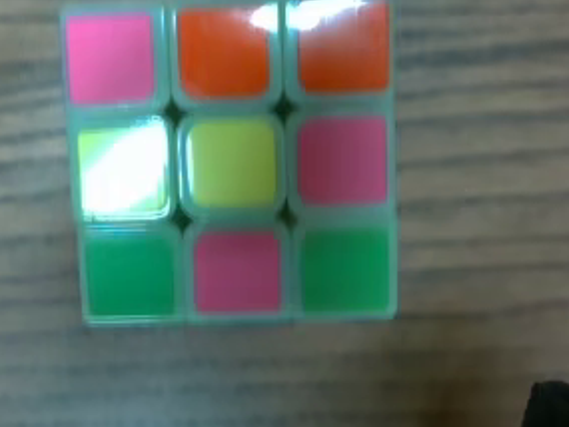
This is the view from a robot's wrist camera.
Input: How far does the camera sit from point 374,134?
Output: 11 cm.
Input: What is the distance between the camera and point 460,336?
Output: 18 cm.
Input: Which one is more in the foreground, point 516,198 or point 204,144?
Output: Point 204,144.
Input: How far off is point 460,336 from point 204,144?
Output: 10 cm.
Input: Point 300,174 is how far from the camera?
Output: 11 cm.
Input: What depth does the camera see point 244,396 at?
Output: 18 cm.
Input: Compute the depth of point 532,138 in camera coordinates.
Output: 17 cm.
